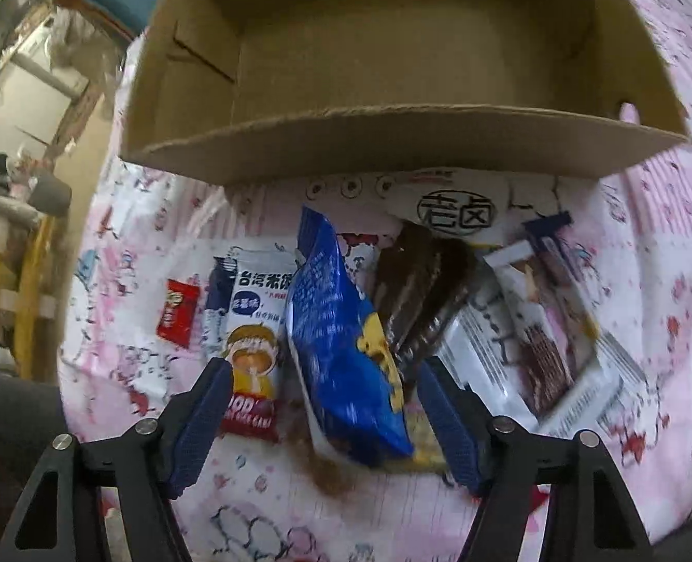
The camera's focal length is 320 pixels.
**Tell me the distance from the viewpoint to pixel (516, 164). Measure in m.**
0.152 meters.

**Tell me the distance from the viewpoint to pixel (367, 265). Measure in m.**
0.183 meters.

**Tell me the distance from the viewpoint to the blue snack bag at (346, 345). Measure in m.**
0.110 meters.

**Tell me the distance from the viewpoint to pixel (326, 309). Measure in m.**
0.111 meters.

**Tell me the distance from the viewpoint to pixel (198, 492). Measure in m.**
0.162 meters.

